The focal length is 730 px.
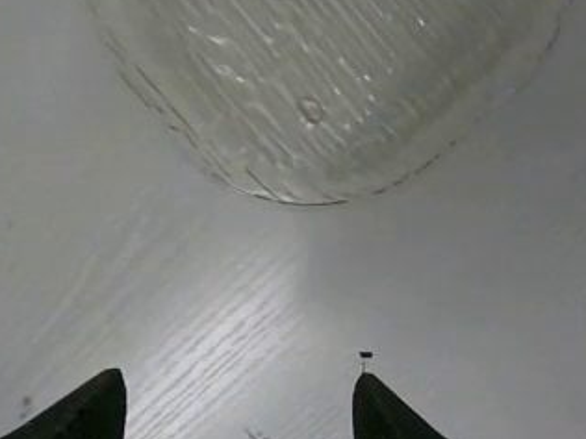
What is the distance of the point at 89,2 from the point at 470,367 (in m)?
0.18

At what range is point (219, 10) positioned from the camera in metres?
0.25

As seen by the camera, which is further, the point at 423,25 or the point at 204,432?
the point at 204,432

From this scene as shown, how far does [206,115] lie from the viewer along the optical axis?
0.26 meters

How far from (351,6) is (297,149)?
49 mm

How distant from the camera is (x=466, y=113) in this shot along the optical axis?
0.805 feet

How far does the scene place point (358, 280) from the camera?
25.6cm

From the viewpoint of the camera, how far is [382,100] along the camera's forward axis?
0.25m

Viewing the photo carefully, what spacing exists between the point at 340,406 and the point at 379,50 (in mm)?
125

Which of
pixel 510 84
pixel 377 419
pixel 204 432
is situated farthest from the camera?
pixel 204 432

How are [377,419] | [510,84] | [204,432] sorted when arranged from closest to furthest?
[377,419] < [510,84] < [204,432]

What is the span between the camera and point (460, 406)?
255 mm

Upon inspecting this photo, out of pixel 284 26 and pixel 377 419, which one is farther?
pixel 284 26

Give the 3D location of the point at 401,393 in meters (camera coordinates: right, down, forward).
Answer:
(0.039, 0.063, 0.258)

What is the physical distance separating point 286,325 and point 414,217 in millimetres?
59

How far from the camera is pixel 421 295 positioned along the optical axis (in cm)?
25.3

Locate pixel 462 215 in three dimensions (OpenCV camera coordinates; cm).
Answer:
(5.7, -0.1, 24.9)

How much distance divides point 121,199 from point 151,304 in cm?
4.0

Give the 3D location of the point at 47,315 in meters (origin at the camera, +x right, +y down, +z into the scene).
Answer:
(-0.095, 0.037, 0.275)

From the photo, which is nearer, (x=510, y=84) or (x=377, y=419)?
(x=377, y=419)

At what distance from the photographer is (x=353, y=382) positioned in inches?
10.23

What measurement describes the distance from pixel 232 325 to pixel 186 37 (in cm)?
10.2

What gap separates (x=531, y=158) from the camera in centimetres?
24.4
